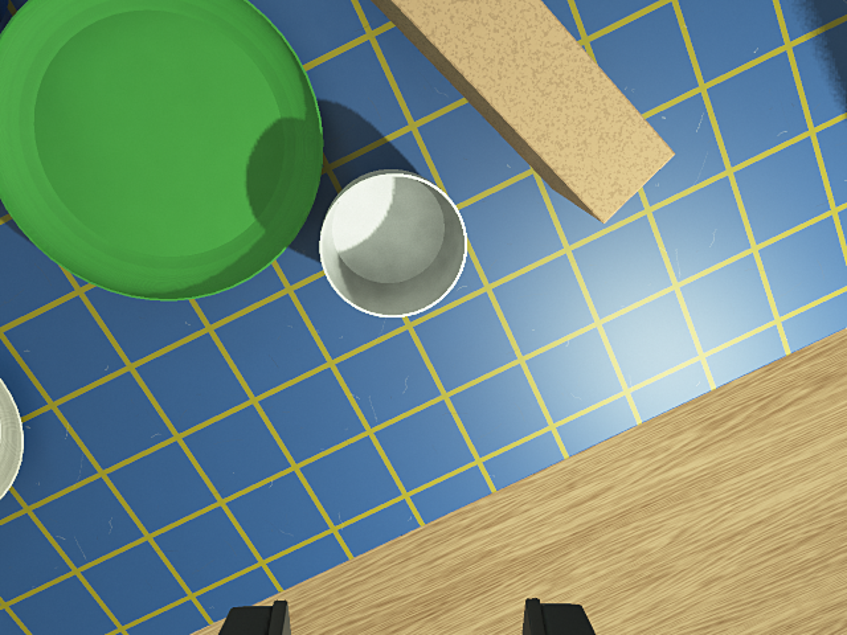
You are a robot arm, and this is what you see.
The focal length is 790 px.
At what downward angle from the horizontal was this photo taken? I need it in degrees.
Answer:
70
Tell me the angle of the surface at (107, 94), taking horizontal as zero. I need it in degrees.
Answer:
0
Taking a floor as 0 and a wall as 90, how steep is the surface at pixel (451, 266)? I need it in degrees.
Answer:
85
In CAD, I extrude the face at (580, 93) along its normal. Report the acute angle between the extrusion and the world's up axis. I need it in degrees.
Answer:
0
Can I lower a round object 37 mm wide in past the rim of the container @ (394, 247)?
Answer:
Yes.
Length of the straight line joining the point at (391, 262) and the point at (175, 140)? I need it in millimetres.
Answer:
137
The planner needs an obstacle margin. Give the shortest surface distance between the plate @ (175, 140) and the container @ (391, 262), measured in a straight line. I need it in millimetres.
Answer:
9
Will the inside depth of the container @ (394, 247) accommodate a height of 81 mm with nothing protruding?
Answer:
No.
